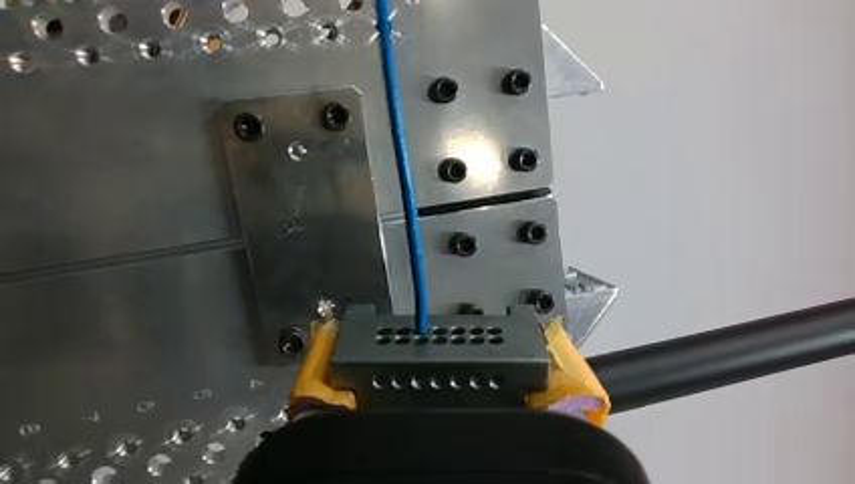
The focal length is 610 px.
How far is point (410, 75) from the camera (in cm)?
22.7
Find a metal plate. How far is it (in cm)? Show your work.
Location: (301, 174)
Opposite edges: (287, 96), (317, 306)
Apparent size = √((317 − 287)² + (306 − 96)²) = 212 px
True size ≈ 7.7 cm
Depth = focal length × true size ÷ apparent size = 610 × 7.7 ÷ 212 = 22.2 cm
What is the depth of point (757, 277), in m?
0.322
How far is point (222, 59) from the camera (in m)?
0.211
